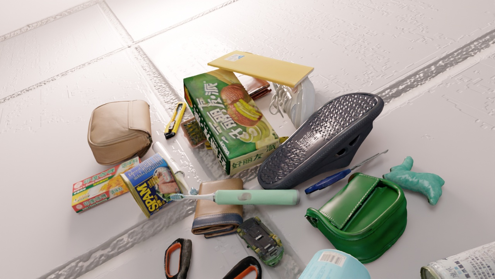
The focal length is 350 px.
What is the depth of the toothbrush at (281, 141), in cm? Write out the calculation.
Edges: (204, 145), (285, 140)
Actual span parallel to the image plane ≈ 17.7 cm
Span in pixels = √((285 - 204)² + (145 - 140)²) = 81 px
Depth = focal length × actual span / span in pixels = 350 × 17.7 / 81 = 76.5 cm
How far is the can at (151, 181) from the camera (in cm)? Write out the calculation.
Edges: (139, 163), (165, 205)
Actual span parallel to the image plane ≈ 9.4 cm
Span in pixels = √((165 - 139)² + (205 - 163)²) = 49 px
Depth = focal length × actual span / span in pixels = 350 × 9.4 / 49 = 67.1 cm
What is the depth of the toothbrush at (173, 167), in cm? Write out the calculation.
Edges: (154, 142), (192, 195)
Actual span parallel to the image plane ≈ 13.8 cm
Span in pixels = √((192 - 154)² + (195 - 142)²) = 65 px
Depth = focal length × actual span / span in pixels = 350 × 13.8 / 65 = 74.3 cm
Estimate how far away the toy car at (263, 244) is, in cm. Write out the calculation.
Edges: (243, 222), (280, 260)
Actual span parallel to the image plane ≈ 8.5 cm
Span in pixels = √((280 - 243)² + (260 - 222)²) = 53 px
Depth = focal length × actual span / span in pixels = 350 × 8.5 / 53 = 56.1 cm
